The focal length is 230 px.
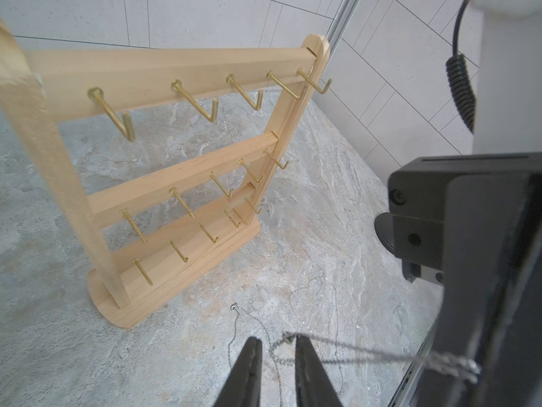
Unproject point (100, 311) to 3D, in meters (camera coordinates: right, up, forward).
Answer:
(-0.195, -0.117, 0.264)

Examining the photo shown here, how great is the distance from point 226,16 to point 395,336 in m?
0.689

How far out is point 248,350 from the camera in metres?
0.081

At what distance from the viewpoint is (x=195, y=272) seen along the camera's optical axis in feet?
1.067

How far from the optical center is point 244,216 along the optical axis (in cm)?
38.5

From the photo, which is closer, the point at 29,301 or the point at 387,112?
the point at 29,301

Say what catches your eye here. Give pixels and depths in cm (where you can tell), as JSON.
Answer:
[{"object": "stand", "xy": [161, 71], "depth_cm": 12.1}, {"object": "necklace", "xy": [453, 363]}]

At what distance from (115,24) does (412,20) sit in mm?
633

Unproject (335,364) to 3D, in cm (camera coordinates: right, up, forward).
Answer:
(9.8, -22.8, 32.9)

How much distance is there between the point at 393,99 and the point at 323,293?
53.7 cm

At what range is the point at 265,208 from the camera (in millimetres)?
442

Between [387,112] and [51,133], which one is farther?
[387,112]

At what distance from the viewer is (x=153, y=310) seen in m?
0.285

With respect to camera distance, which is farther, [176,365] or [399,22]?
[399,22]

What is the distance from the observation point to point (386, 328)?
395 millimetres

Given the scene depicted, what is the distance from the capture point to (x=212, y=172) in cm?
22.1

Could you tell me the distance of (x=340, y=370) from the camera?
32.6 cm

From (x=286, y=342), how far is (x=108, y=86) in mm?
331
